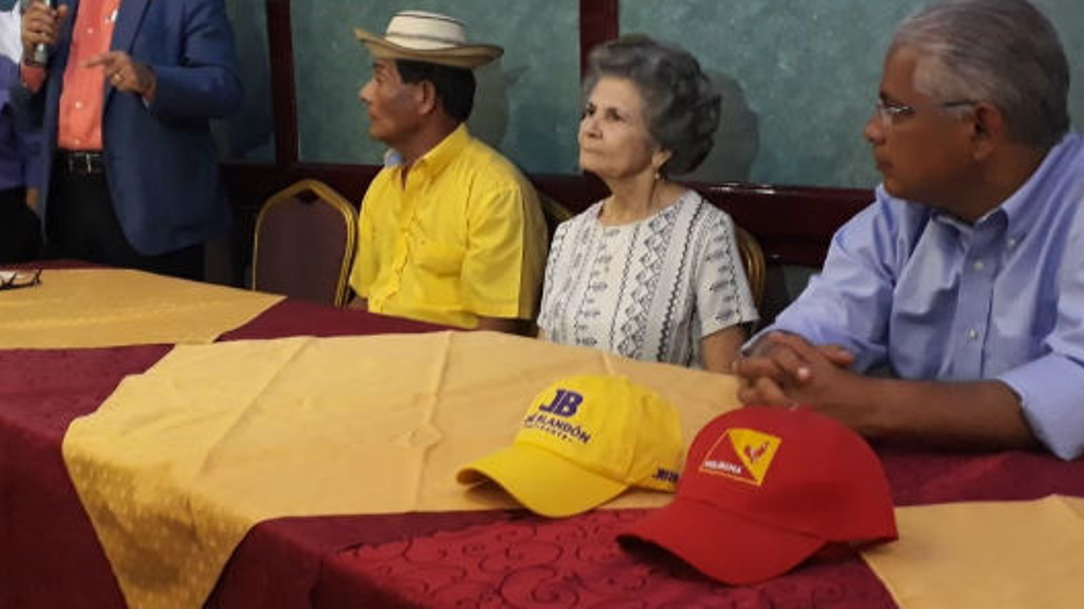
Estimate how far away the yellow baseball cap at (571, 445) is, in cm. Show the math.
Edges: (456, 476), (681, 421)
Physical size: about 23.9 cm
Size in the image = sqrt((681 - 456)^2 + (476 - 421)^2) = 232 px
Focal length: about 1190 px
Depth = focal length * physical size / size in the image = 1190 * 23.9 / 232 = 122.6 cm
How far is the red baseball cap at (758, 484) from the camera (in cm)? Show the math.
Edges: (620, 536), (877, 454)
Physical size: about 23.5 cm
Size in the image = sqrt((877 - 620)^2 + (536 - 454)^2) = 270 px
Depth = focal length * physical size / size in the image = 1190 * 23.5 / 270 = 103.6 cm
